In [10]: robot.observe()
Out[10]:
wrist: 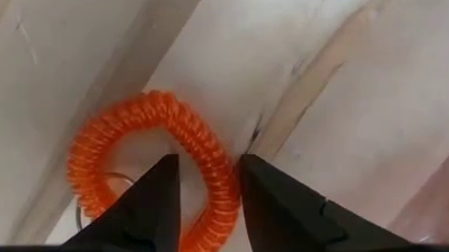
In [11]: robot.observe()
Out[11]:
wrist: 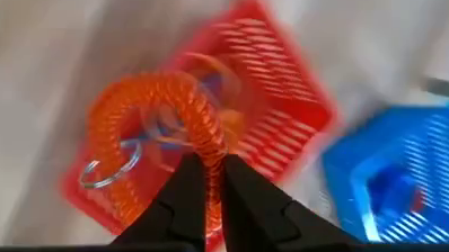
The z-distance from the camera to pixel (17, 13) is 7.7 in.
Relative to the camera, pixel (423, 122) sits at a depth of 11.9 in.
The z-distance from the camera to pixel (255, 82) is 10.9 in.
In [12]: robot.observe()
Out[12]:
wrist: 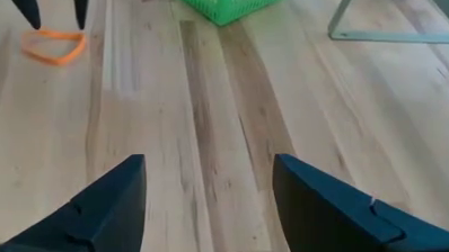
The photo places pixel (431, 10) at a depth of 21.4 in.
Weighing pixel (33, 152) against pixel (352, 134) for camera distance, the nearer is pixel (33, 152).
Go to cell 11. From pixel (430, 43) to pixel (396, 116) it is 3.6 in.
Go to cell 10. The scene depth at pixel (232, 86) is 3.8 in.
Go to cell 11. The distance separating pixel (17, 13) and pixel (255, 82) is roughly 6.6 in.
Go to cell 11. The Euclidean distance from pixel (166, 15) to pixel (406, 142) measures 8.1 in.
